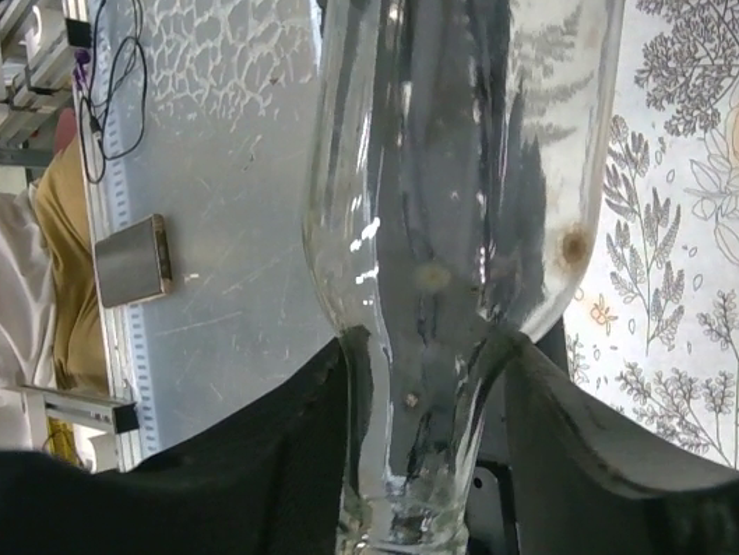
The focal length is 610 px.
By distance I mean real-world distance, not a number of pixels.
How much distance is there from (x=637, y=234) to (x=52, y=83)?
0.78 metres

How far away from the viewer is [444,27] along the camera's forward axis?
11.8 centimetres

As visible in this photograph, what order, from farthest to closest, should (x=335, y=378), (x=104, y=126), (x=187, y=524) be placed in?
(x=104, y=126)
(x=335, y=378)
(x=187, y=524)

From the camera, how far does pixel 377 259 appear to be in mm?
130

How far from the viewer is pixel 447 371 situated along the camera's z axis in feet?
0.43

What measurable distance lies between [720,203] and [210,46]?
427 mm

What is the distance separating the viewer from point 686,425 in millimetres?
256

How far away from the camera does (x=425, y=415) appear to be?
0.435ft

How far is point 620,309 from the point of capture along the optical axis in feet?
0.90

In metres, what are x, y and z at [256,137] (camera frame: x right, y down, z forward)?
(-0.086, -0.108, 0.479)

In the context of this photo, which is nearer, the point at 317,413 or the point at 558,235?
the point at 317,413

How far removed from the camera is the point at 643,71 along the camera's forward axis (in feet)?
0.84

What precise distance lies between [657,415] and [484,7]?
0.22m

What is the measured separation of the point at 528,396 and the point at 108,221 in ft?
2.27

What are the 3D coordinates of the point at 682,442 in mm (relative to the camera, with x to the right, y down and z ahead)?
(141, 75, 258)

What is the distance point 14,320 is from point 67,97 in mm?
383

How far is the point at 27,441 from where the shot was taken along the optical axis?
88.8cm

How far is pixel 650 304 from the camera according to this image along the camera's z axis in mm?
264

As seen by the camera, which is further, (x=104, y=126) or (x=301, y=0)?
(x=104, y=126)

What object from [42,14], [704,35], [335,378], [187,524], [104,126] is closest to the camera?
[187,524]

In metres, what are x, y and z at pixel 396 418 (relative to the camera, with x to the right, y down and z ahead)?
(0.006, 0.031, 0.133)

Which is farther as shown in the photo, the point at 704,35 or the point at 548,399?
the point at 704,35

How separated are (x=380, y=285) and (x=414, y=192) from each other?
21 millimetres
